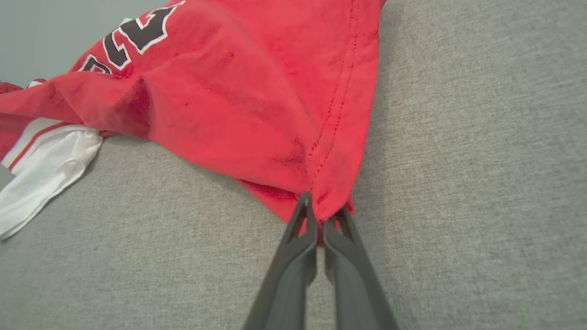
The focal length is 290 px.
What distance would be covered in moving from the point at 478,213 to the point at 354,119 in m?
0.064

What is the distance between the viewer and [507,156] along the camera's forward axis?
109 millimetres

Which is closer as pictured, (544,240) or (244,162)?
(544,240)

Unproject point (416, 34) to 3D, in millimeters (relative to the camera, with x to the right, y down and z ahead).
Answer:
(71, -75, 162)

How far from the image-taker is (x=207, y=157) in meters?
0.161

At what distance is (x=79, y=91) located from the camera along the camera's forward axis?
21.8 centimetres

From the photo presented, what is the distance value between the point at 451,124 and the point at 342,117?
0.161 feet

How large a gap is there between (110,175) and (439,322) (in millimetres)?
224

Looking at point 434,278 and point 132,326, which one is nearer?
point 434,278

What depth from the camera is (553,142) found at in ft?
0.342

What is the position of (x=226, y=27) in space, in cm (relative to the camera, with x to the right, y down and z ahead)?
(-3.8, -8.0, 17.1)

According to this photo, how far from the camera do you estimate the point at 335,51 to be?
6.19 inches

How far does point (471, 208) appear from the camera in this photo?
0.346 ft

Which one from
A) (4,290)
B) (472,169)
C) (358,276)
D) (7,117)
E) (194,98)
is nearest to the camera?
(358,276)

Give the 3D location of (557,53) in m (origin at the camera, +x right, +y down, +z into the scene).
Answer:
(0.120, -0.051, 0.121)

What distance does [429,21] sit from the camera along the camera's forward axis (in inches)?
6.43

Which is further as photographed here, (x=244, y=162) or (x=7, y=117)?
(x=7, y=117)

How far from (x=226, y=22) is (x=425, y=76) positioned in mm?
117

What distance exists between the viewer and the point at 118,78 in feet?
0.702

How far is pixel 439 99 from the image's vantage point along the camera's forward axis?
134mm

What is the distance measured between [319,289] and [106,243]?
0.467 feet

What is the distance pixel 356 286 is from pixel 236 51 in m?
0.142

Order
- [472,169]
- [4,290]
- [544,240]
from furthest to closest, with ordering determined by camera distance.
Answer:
1. [4,290]
2. [472,169]
3. [544,240]
